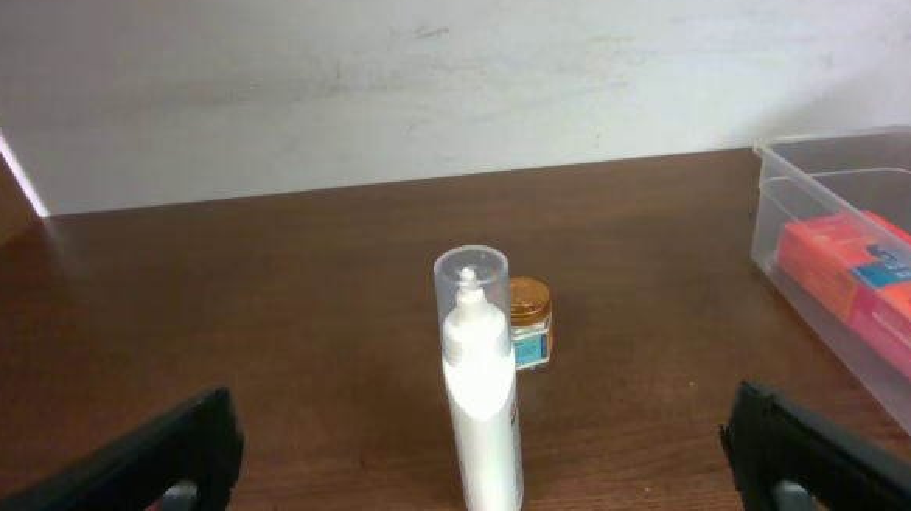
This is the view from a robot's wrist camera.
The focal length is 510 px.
For the fingertips to be even with the bottle near (471, 267), the arm must advance 0.095 m.
Depth-wise, along the approach, the small jar near (529, 292) lies in front of the fingers by 0.198 m.
The small jar near (529, 292) lies to the gripper's right.
Taken left-right from the claw, the container near (888, 182) is located 0.320 m to the right.
To line the gripper up with the bottle near (471, 267), it needs to move 0.005 m to the left.
